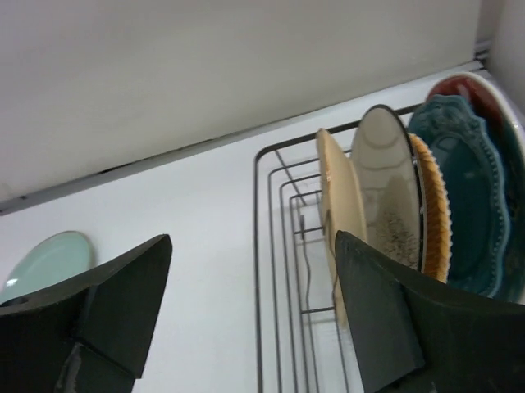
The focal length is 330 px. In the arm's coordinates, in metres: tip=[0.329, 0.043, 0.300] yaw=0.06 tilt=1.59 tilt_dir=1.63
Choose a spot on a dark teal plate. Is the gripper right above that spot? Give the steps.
Dark teal plate: at (444, 122)
Going straight down, the gripper lands at: (351, 373)
Error right in the picture ≈ 0.139 m
Error up in the picture ≈ 0.156 m
Picture right, in the arm's axes = (cos(yaw), sin(yaw)) = (cos(0.06), sin(0.06)) = (0.998, 0.060)
Picture up, in the arm's axes = (-sin(yaw), cos(yaw)) = (-0.060, 0.998)
Move = error right * picture right + error up * picture up = 0.139 * (0.998, 0.060) + 0.156 * (-0.060, 0.998) = (0.129, 0.164) m
Goal = tip + move = (0.329, 0.043) + (0.129, 0.164) = (0.458, 0.207) m
Length of the move = sqrt(0.129^2 + 0.164^2) = 0.209 m
Lined up (within 0.02 m)? 0.209 >= 0.02, so no
